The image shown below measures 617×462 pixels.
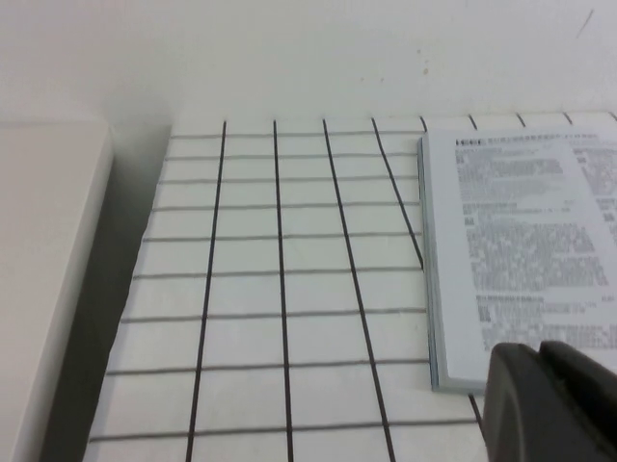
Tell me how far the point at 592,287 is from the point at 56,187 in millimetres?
432

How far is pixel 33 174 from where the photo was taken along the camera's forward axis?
52.1 cm

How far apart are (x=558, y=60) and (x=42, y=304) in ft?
1.76

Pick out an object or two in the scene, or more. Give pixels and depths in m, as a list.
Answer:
- book (521, 242): 0.453 m

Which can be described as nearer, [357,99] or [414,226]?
[414,226]

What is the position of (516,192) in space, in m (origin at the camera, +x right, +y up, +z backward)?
(0.182, 0.040, -0.505)

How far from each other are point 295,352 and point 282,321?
28mm

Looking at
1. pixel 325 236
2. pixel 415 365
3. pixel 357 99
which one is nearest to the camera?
pixel 415 365

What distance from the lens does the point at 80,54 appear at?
21.95 inches

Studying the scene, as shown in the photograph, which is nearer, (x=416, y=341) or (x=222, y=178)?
(x=416, y=341)

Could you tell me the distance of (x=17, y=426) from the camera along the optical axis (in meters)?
0.31

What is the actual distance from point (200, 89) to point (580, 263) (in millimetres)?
386

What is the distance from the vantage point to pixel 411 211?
48.7 centimetres

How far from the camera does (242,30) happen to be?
0.56 metres

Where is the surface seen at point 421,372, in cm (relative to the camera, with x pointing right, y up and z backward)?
(6.9, -7.9, -34.6)

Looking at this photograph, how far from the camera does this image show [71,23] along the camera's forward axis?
0.54 metres

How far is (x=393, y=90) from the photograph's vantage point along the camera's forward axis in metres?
0.61

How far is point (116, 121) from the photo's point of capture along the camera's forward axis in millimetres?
604
